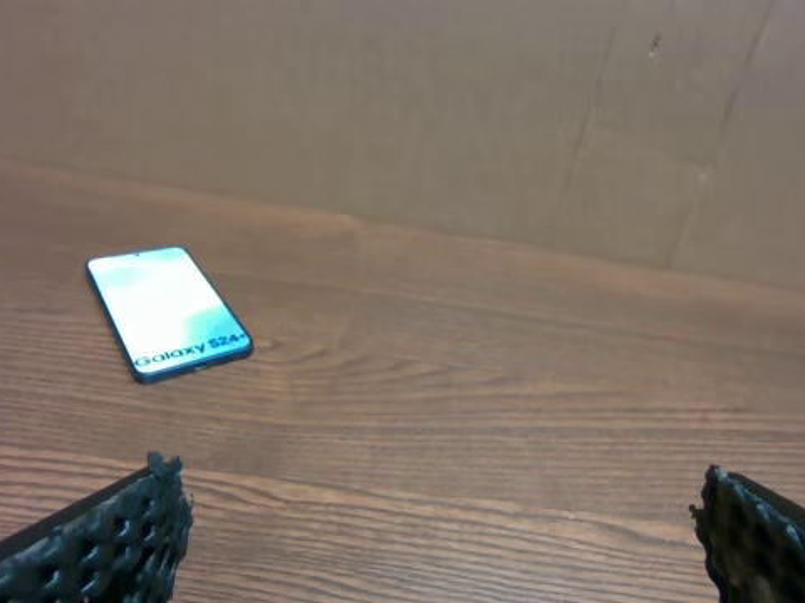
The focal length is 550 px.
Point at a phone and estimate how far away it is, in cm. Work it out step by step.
Location: (181, 334)
Opposite edges: (115, 332), (213, 288)
Apparent span = sqrt((213 - 115)**2 + (332 - 288)**2) = 107 px
Physical span ~ 7.5 cm
Distance = focal length * physical span / apparent span = 550 * 7.5 / 107 = 38.6 cm
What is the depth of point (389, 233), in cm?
59.4
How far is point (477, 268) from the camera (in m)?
0.558
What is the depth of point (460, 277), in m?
0.536
